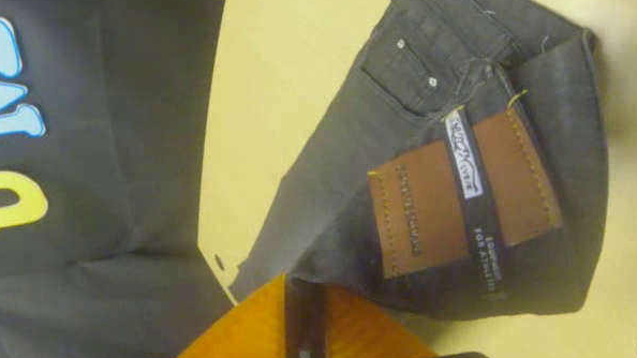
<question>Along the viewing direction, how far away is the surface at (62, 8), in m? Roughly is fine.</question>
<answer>0.42 metres</answer>
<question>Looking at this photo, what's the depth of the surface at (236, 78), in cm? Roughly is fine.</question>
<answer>47 centimetres</answer>
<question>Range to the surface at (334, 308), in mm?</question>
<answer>122 millimetres</answer>
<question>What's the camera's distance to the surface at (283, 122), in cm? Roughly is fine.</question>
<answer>39 centimetres</answer>
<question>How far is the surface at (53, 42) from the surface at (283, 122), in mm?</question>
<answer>515 millimetres</answer>
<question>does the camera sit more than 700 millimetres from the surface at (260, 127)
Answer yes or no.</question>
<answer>No</answer>
